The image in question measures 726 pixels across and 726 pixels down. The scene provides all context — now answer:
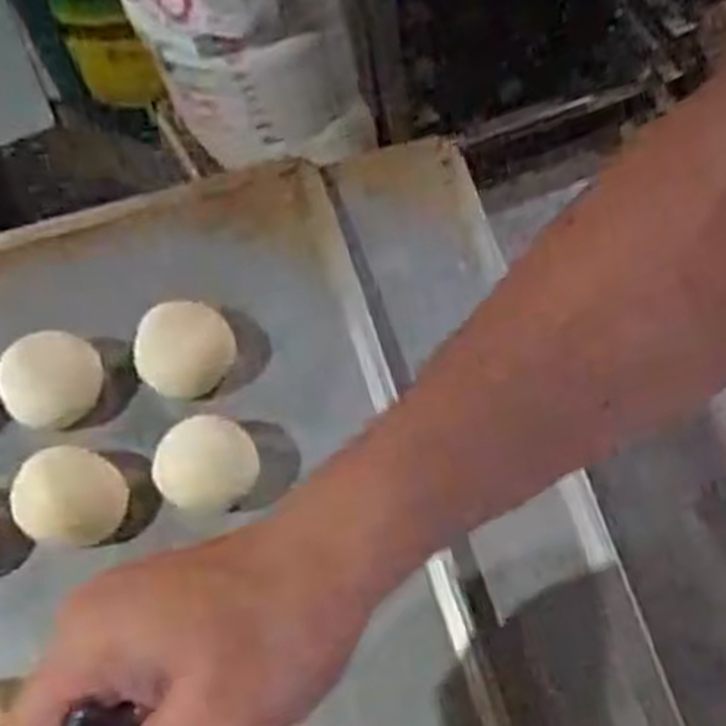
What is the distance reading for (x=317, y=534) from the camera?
0.332m

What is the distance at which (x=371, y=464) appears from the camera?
349 mm

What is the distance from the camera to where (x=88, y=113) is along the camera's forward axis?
171.1 cm

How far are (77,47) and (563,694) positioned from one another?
138.8cm

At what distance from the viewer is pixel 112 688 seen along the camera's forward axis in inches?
11.81

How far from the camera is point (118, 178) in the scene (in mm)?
1846

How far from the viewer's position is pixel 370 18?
4.712 ft

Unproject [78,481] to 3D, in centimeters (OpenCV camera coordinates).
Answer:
(-13.9, 6.2, 51.1)

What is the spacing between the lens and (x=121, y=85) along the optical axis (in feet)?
5.510

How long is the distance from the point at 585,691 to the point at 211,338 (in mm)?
268

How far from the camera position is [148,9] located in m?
1.354

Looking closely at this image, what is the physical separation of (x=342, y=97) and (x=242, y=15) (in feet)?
0.857

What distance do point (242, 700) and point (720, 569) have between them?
29.0cm

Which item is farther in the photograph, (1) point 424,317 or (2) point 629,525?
(1) point 424,317

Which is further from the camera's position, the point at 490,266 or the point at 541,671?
the point at 490,266

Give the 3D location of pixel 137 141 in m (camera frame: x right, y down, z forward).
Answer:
(-0.363, -0.347, 1.779)

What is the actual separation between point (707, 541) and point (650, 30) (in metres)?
1.276

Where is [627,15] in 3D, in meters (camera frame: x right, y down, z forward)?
(0.399, -0.507, 1.575)

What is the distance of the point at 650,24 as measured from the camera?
5.234 ft

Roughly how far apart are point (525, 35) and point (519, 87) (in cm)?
8.3
